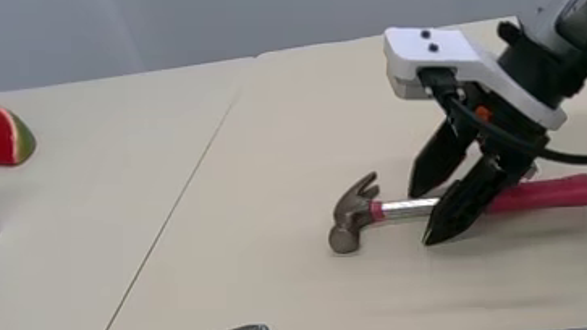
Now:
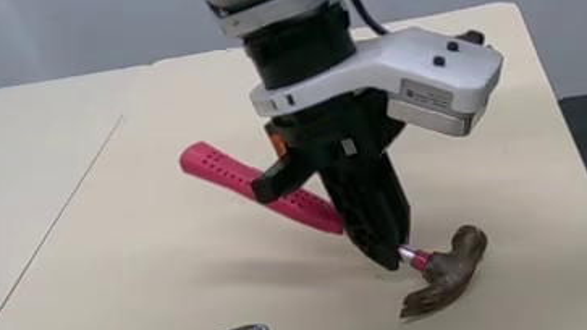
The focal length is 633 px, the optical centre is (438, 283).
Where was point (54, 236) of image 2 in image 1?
[179, 212]
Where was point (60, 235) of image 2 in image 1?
[185, 211]
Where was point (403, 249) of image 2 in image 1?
moved
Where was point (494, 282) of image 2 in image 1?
out of view
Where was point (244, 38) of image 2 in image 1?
moved
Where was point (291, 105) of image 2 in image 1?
moved
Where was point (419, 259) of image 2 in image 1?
moved
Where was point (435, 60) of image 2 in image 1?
moved
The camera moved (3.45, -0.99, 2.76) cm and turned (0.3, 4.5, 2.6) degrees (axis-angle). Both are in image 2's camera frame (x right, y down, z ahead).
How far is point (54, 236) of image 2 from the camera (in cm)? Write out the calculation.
Match in image 1: (179, 212)
Lens distortion: too large to triangulate
Estimated depth: about 46.4 cm
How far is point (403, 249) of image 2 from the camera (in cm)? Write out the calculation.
Match in image 1: it moved, so can't triangulate
Estimated depth: about 34.0 cm
